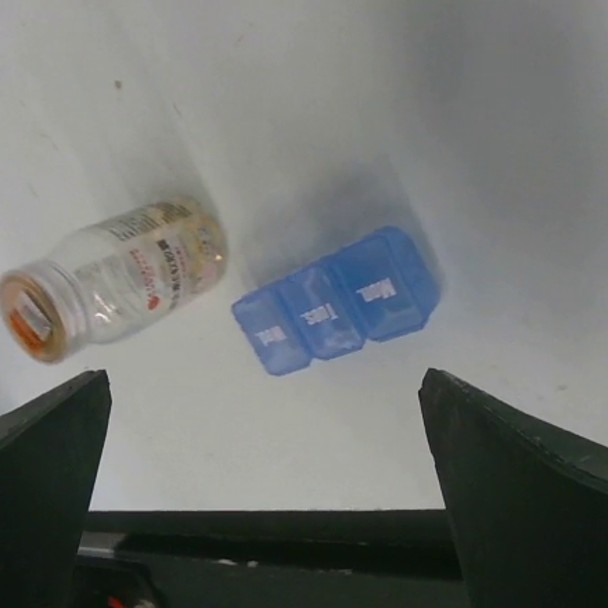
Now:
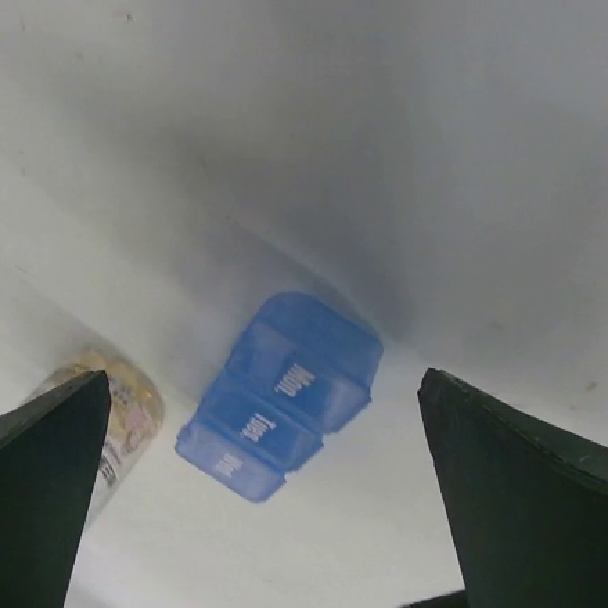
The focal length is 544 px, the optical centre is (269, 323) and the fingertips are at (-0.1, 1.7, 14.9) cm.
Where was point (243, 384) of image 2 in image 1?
[332, 277]
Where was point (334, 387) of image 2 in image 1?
[403, 306]
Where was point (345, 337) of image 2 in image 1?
[424, 276]
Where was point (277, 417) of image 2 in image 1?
[340, 313]
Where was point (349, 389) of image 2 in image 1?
[412, 313]
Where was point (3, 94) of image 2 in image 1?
out of view
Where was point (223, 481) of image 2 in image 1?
[256, 347]
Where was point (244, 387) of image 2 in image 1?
[332, 280]
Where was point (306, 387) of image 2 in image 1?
[383, 298]
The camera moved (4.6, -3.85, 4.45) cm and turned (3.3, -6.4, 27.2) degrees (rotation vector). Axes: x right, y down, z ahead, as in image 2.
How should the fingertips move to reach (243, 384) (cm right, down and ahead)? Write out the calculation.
In image 1: (332, 277)
Lens distortion: small
Without the rotation = (332, 277) rotated by (-3.3, 6.4, -27.2) degrees = (371, 269)
Disparity in x = 371 - 243 = 128 px
Pixels from centre = 371 - 269 = 102 px
Depth = (focal length * move right - pixels from centre * move ahead) / disparity = (544 * 4.6 - 102 * 4.45) / 128 = (2502.4 - 453.9) / 128 = 2048.5 / 128 = 16.0 cm
Right of the camera = (x - centre x) * depth / focal length = (243 - 269) * 16.0 / 544 = -0.8 cm
Down from the camera = (y - centre y) * depth / focal length = (384 - 323) * 16.0 / 544 = 1.8 cm
From the fingertips = (right, down, depth) - fingertips = (-0.8, 1.8, 16.0) - (-0.1, 1.7, 14.9) = (-0.7, 0.1, 1.1) cm
Between the fingers? maybe
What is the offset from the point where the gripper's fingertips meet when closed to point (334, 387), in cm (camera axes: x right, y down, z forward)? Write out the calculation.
In image 1: (403, 306)
Lens distortion: small
Without the rotation = (403, 306) rotated by (-3.3, 6.4, -27.2) degrees = (450, 261)
Disparity in y = 261 - 387 = -126 px
Pixels from centre = 261 - 323 = -62 px
Depth = (focal length * move down - pixels from centre * move ahead) / disparity = (544 * (-3.85) - (-62) * 4.45) / (-126) = (-2094.4 - (-275.9)) / (-126) = -1818.5 / (-126) = 14.4 cm
Right of the camera = (x - centre x) * depth / focal length = (334 - 269) * 14.4 / 544 = 1.7 cm
Down from the camera = (y - centre y) * depth / focal length = (387 - 323) * 14.4 / 544 = 1.7 cm
From the fingertips = (right, down, depth) - fingertips = (1.7, 1.7, 14.4) - (-0.1, 1.7, 14.9) = (1.8, 0.0, -0.5) cm
Between the fingers? yes
